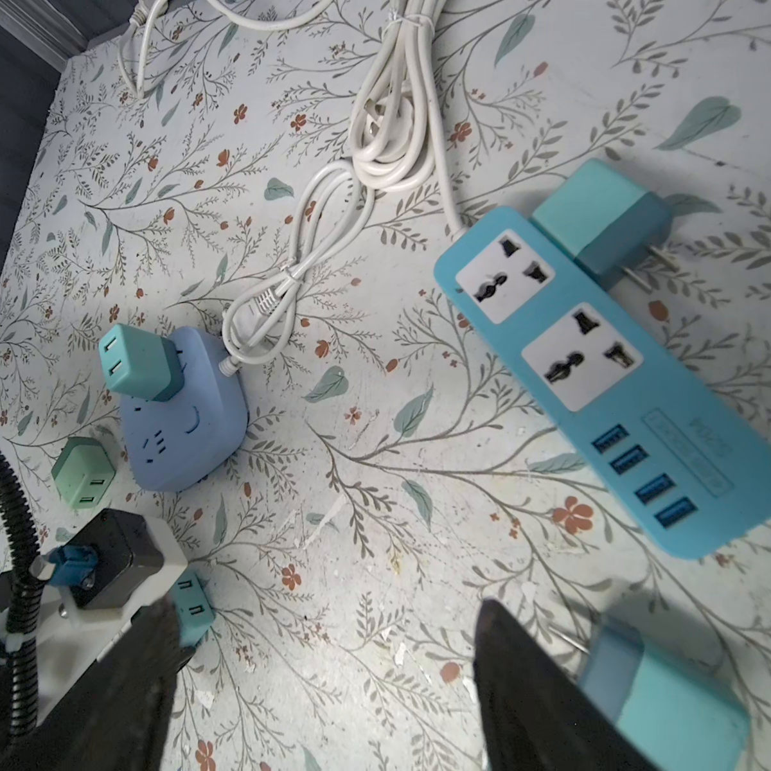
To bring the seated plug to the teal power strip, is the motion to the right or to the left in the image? right
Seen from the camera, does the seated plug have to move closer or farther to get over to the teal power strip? closer
